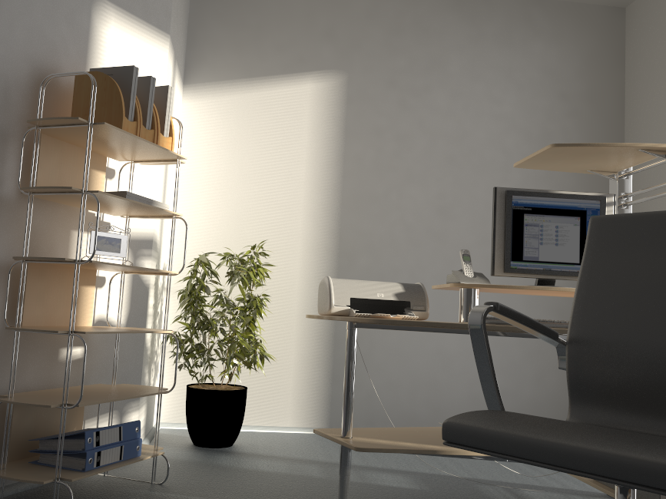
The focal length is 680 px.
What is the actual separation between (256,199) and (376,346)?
121 cm

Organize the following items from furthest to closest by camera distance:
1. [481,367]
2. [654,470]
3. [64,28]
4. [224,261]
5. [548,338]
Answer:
[224,261] → [64,28] → [548,338] → [481,367] → [654,470]

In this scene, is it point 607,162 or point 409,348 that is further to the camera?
point 409,348

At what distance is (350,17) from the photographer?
4511mm

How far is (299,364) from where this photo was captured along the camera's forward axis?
4.27 meters

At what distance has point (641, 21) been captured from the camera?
457cm

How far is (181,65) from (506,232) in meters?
2.37

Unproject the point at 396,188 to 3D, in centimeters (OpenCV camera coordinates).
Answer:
(42, -40, 445)

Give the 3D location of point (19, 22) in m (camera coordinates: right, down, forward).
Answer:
(-1.20, -0.87, 2.58)

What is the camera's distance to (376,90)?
449 cm

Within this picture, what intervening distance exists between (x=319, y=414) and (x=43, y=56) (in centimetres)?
261

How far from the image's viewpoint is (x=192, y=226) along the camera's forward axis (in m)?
4.26

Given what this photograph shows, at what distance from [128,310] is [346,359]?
1241 mm

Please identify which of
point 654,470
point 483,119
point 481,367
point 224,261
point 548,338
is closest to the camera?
point 654,470

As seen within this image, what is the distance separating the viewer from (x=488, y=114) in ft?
15.0

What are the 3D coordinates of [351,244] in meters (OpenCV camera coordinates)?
(0.12, -0.03, 4.38)

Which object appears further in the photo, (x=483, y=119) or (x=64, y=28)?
(x=483, y=119)

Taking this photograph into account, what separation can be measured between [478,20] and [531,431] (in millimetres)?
3888

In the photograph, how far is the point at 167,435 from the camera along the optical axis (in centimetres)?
389

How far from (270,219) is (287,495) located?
197cm

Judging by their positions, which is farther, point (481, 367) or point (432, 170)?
point (432, 170)

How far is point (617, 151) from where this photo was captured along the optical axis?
277 centimetres

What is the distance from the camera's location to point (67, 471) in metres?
2.41
